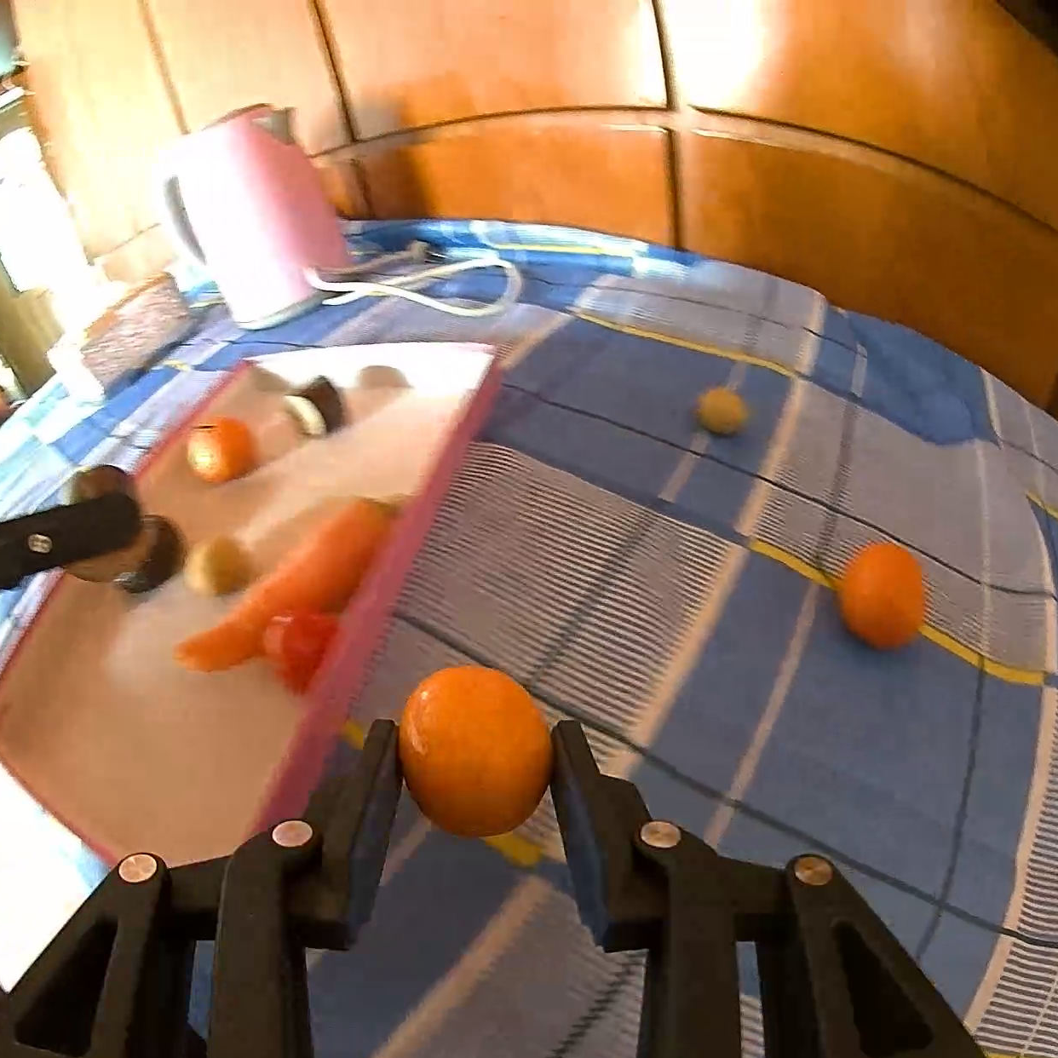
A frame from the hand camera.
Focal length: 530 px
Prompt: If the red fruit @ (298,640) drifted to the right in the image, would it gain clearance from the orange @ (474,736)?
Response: no

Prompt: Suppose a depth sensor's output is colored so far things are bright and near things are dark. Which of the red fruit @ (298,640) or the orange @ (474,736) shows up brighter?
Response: the red fruit

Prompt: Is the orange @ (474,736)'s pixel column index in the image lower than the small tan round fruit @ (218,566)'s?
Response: no

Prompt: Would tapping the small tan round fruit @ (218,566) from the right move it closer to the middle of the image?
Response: no

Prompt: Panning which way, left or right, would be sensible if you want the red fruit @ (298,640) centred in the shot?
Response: left

